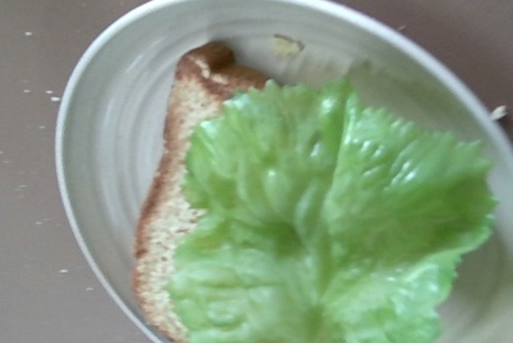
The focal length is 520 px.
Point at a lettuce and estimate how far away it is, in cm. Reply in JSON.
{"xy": [325, 250], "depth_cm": 12.6}
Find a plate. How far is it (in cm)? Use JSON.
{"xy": [97, 156], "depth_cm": 21.9}
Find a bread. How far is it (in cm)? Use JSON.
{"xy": [185, 115], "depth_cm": 18.4}
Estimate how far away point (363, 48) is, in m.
0.158
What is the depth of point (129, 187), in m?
0.228
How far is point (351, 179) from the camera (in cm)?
12.2
